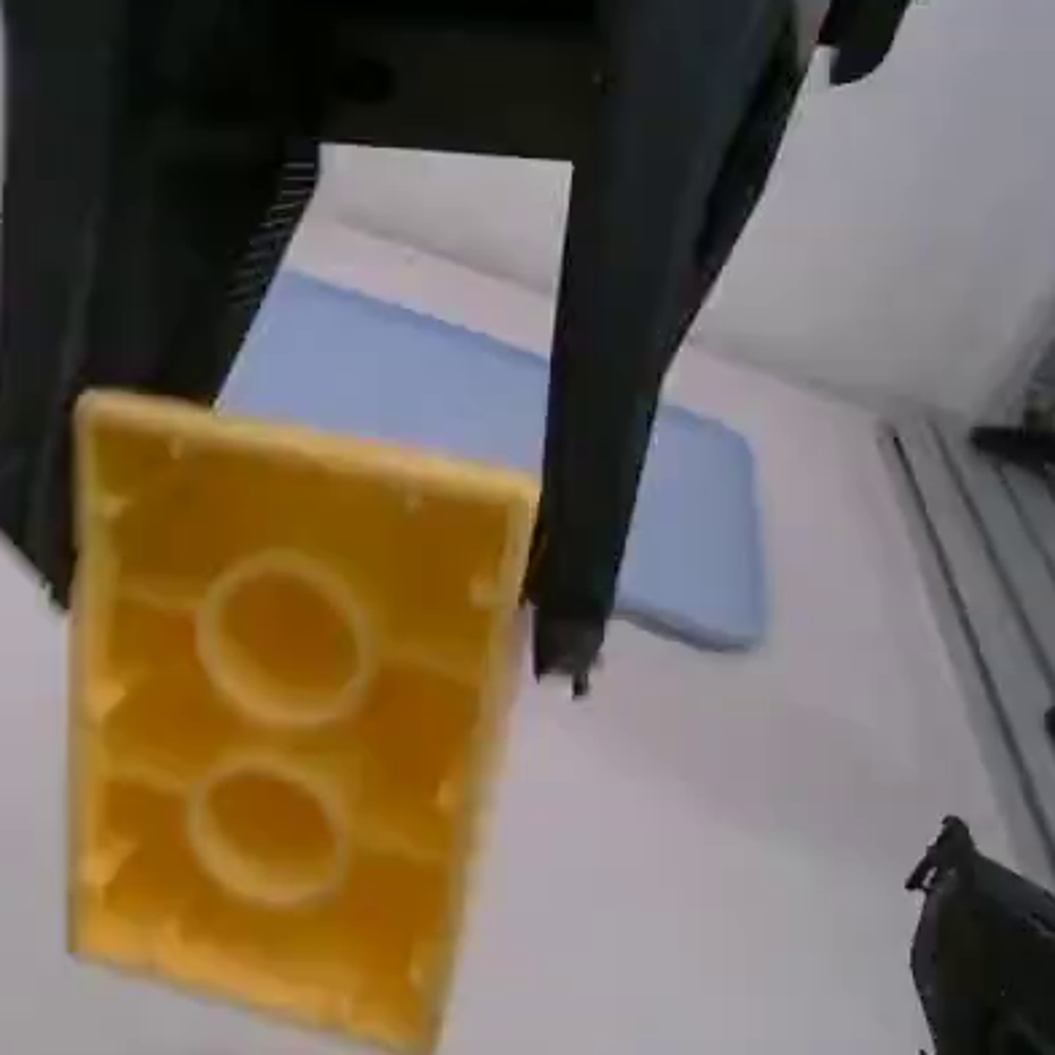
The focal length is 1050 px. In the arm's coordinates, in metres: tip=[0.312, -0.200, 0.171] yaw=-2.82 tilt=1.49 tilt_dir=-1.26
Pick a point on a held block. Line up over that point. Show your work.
Held block: pixel (283, 715)
Spot straight below the gripper: (407, 914)
Error right in the image ≈ -0.015 m
Error up in the image ≈ -0.003 m
Image right, in the arm's axes = (cos(yaw), sin(yaw)) = (cos(-2.82), sin(-2.82)) = (-0.949, -0.316)
Image up, in the arm's axes = (-sin(yaw), cos(yaw)) = (0.316, -0.949)
Move = error right × image right + error up × image up = -0.015 × (-0.949, -0.316) + (-0.003) × (0.316, -0.949) = (0.013, 0.008) m
New position = tip + move = (0.312, -0.200) + (0.013, 0.008) = (0.325, -0.192) m
Length of the move = √(0.013² + 0.008²) = 0.015 m
Already lined up (within 0.02 m)? 0.015 < 0.02, so yes
